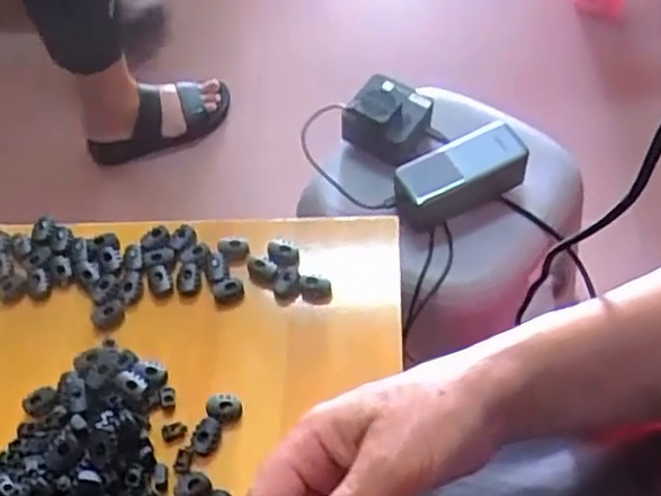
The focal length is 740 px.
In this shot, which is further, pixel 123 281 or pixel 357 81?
pixel 357 81

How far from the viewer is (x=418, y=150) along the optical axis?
812 millimetres

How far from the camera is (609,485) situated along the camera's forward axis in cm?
46.2

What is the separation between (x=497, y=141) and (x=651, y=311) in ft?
1.26

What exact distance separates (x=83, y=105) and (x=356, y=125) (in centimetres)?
58.7

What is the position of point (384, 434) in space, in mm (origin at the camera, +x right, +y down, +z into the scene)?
(24, 83, 330)

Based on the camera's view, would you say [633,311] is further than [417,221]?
No

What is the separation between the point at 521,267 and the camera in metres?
0.75

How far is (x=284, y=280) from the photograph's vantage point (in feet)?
1.65

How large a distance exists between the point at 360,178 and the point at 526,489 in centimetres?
40.3

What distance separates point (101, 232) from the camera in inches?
20.88

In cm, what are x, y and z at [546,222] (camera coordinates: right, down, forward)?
(22.4, -2.6, 78.1)

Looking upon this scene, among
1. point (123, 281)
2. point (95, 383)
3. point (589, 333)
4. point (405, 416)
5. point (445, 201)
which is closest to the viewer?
point (405, 416)

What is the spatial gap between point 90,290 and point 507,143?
0.45m

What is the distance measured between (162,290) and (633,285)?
0.969 feet

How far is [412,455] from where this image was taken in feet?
1.06

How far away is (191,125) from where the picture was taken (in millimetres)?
1203

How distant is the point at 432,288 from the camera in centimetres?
73.2

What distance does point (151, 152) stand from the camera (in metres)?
1.24

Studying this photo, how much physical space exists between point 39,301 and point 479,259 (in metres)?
0.43

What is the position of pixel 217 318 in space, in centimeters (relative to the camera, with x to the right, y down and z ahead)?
(-7.6, 4.8, 49.9)

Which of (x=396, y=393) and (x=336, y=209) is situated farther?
(x=336, y=209)

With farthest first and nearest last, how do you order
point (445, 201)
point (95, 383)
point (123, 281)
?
point (445, 201) > point (123, 281) > point (95, 383)
